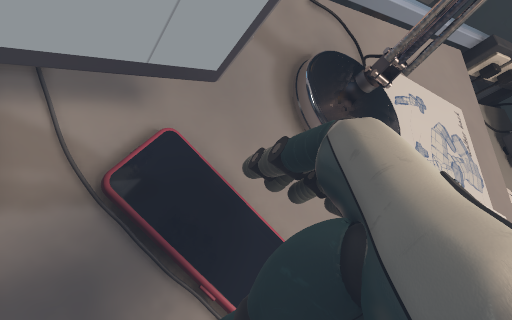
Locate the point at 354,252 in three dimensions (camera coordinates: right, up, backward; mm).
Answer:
(25, -23, -94)

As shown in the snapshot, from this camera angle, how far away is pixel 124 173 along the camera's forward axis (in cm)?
24.4

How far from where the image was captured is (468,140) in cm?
60.1

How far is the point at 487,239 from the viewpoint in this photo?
2.94 inches

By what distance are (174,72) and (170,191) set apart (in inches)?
3.38

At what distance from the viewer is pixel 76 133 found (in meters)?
0.247

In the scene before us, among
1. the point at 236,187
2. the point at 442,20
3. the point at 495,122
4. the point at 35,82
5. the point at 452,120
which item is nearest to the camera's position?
the point at 35,82

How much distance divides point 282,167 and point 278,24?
0.300m

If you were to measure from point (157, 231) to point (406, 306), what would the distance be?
19.2 centimetres

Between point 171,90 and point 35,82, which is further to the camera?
point 171,90

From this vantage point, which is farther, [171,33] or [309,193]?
[309,193]

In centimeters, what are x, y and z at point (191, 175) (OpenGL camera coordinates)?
(-4.7, -1.1, -27.2)

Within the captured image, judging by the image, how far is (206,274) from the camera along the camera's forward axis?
0.247 meters

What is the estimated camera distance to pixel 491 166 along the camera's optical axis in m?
0.611

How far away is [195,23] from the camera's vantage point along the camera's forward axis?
0.594 feet

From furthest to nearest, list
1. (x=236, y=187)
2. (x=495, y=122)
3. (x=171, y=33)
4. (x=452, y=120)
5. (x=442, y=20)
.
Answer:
(x=495, y=122)
(x=452, y=120)
(x=442, y=20)
(x=236, y=187)
(x=171, y=33)

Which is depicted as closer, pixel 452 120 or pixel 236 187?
pixel 236 187

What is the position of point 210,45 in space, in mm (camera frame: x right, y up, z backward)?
(-25, 62, -200)

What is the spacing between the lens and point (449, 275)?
0.071 metres

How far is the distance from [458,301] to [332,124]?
88mm

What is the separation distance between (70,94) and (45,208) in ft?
0.273

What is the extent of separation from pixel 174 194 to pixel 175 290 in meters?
0.064

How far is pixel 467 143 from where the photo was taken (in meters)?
0.594
